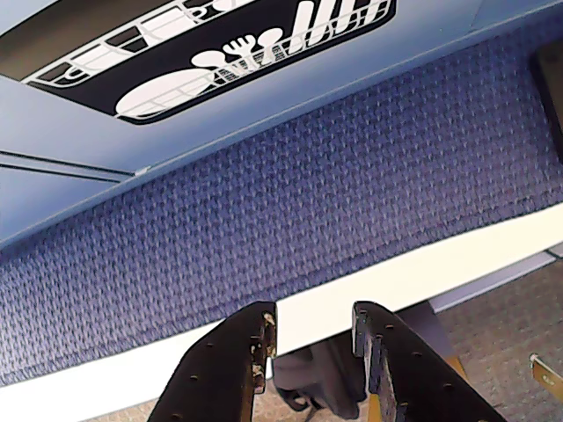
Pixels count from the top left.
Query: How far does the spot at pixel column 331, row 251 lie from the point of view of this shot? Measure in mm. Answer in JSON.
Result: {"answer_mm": 277}
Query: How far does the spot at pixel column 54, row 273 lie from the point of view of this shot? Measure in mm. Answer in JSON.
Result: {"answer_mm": 292}
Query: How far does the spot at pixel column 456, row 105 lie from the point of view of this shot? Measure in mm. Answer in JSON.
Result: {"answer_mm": 262}
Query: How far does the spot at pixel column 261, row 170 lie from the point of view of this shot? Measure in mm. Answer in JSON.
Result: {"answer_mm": 274}
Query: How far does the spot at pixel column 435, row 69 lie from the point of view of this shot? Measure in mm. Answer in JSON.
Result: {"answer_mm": 261}
